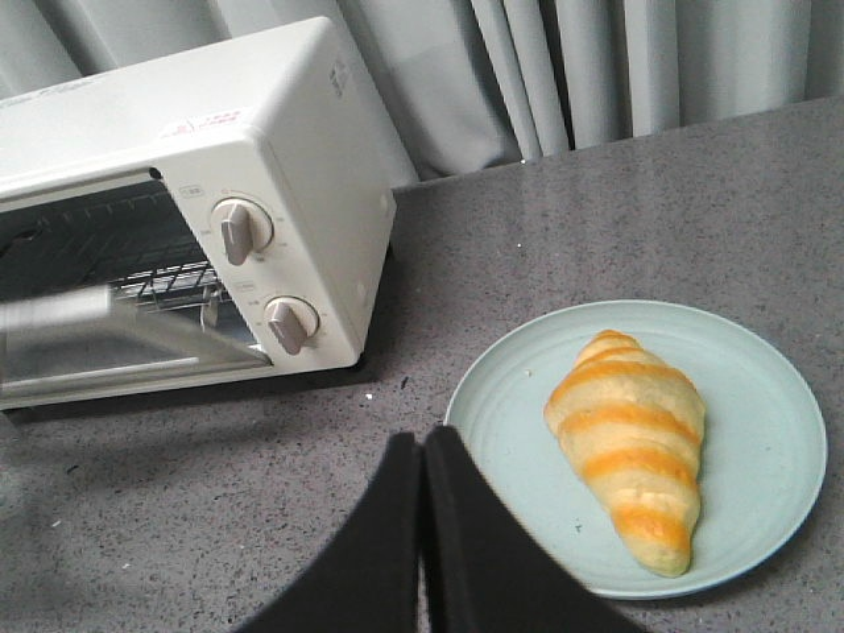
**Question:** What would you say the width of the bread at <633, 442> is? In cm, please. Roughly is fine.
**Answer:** Looks like 8 centimeters.

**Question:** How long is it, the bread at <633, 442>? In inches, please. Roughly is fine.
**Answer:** Around 5 inches, longest side.

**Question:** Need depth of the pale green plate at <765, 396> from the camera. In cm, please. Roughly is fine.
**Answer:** 37 centimeters.

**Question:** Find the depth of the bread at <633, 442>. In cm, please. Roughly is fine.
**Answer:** About 33 centimeters.

